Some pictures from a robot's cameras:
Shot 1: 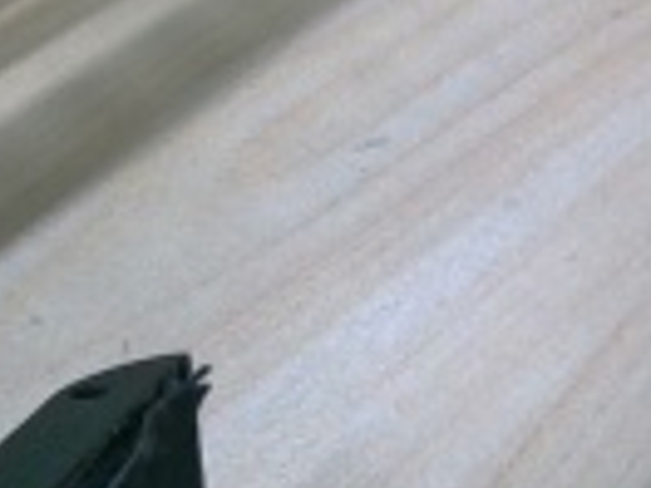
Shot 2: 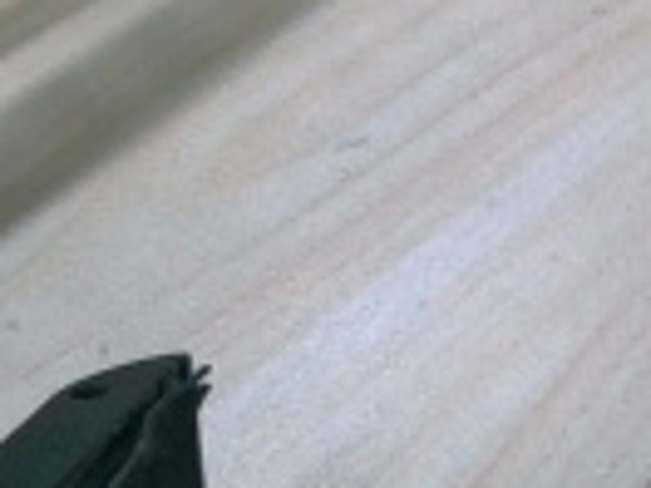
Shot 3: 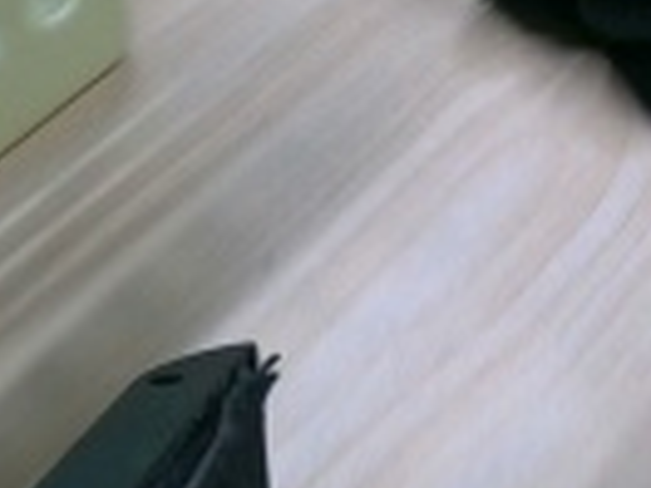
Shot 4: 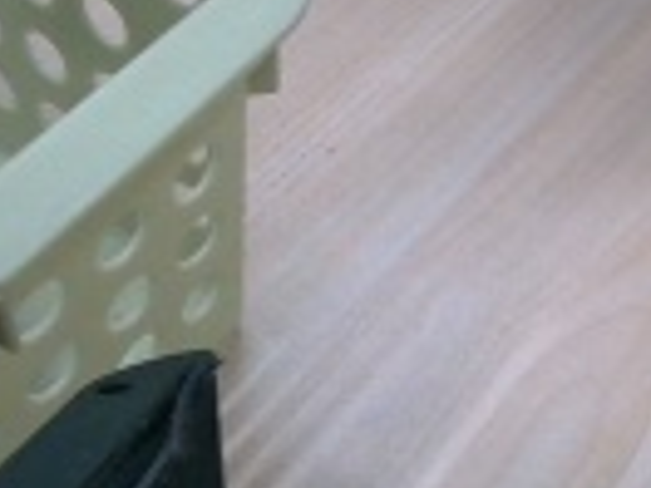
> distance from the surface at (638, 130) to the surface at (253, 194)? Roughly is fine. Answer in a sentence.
The surface at (638, 130) and the surface at (253, 194) sit about 4 inches from each other.
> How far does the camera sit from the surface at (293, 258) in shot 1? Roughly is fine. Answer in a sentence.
By my estimate, the surface at (293, 258) in shot 1 is 5 inches from the camera.
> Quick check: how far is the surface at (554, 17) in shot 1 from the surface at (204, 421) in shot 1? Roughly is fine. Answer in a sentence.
In the real scene, the surface at (554, 17) in shot 1 and the surface at (204, 421) in shot 1 are separated by 3 inches, point to point.
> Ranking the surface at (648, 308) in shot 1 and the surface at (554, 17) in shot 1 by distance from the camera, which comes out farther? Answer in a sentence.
Out of the surface at (648, 308) in shot 1 and the surface at (554, 17) in shot 1, the one further from the camera is the surface at (554, 17) in shot 1.
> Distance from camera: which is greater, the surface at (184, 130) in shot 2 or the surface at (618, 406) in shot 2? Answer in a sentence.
Of the surface at (184, 130) in shot 2 and the surface at (618, 406) in shot 2, the more distant from the viewpoint is the surface at (184, 130) in shot 2.
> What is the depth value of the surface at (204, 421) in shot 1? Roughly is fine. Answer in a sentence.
The surface at (204, 421) in shot 1 has a depth from the camera of 5 inches.
